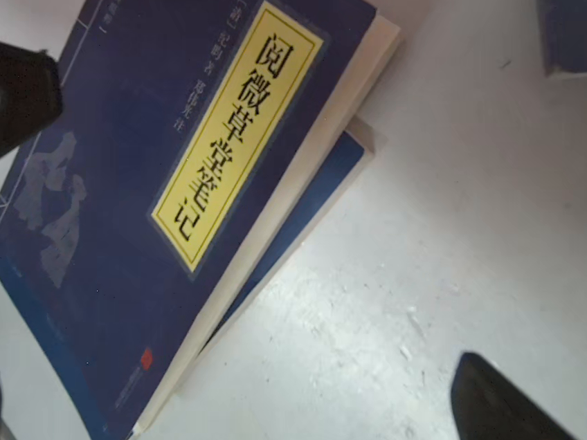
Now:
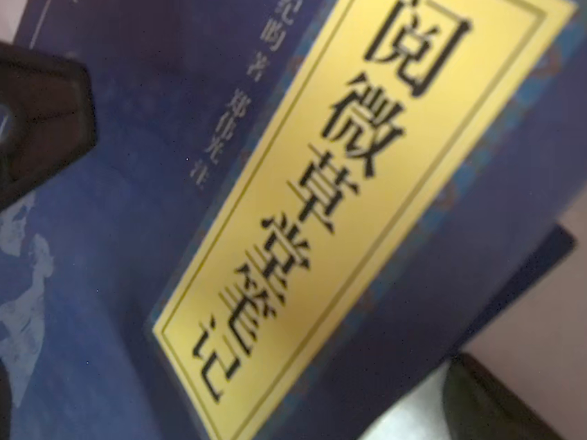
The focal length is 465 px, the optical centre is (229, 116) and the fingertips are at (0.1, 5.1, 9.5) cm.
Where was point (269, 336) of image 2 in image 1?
[214, 198]
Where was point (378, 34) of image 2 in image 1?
[261, 51]
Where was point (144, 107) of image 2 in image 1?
[145, 91]
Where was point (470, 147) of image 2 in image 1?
[291, 97]
